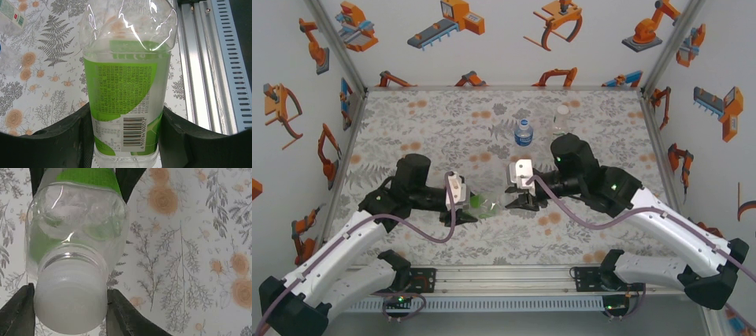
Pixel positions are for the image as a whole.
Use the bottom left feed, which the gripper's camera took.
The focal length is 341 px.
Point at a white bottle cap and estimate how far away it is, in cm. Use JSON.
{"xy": [69, 296], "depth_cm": 13.9}
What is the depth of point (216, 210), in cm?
49.8
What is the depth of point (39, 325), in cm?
40.9
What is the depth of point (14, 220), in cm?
43.6
